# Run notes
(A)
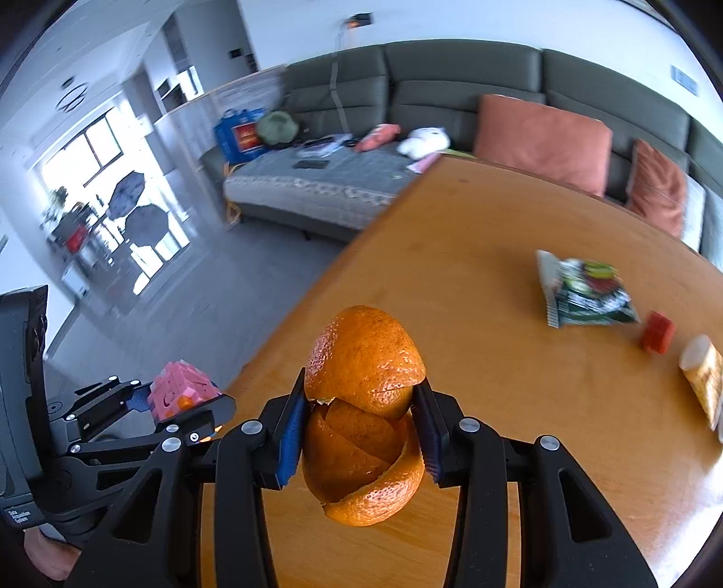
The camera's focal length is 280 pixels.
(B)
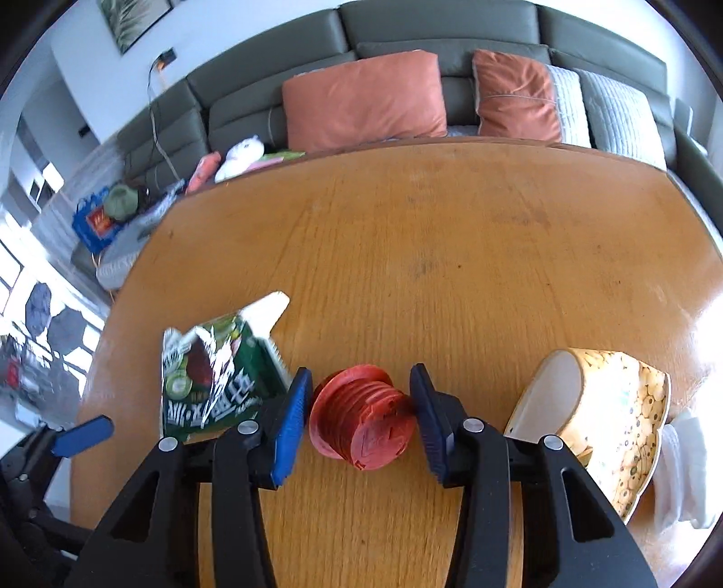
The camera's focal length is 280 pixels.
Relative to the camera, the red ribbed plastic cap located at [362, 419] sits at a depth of 9.2 centimeters.
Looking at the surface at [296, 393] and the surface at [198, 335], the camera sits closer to the surface at [296, 393].
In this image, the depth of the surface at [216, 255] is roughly 23.0 centimeters.
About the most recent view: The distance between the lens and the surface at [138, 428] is 15.2 centimeters.
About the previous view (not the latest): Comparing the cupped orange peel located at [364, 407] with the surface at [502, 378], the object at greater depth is the surface at [502, 378].
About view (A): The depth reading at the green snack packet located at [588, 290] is 18.6 centimeters.
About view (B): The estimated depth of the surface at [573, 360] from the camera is 7.9 centimeters.
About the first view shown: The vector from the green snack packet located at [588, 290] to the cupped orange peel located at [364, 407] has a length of 22.9 centimeters.
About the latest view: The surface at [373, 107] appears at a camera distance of 71.0 centimeters.
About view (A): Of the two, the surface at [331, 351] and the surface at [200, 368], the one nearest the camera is the surface at [331, 351].
